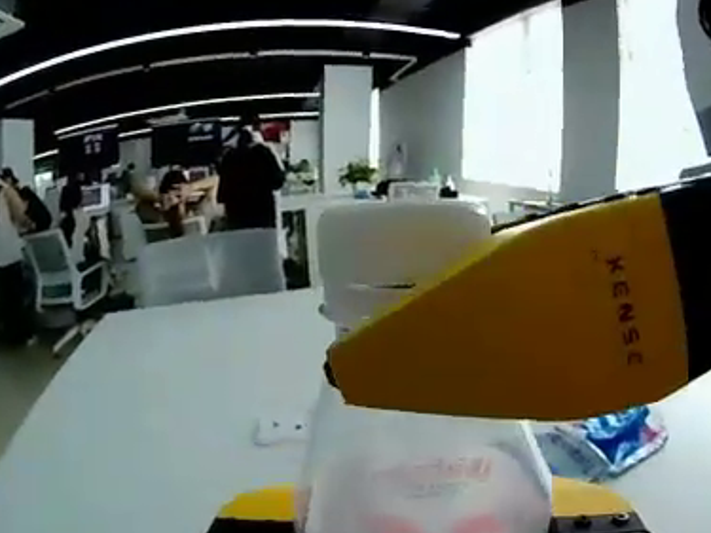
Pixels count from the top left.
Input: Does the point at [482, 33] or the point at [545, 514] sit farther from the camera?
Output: point at [482, 33]
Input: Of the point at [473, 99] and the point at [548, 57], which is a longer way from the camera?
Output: point at [473, 99]
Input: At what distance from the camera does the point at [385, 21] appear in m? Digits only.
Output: 3.66
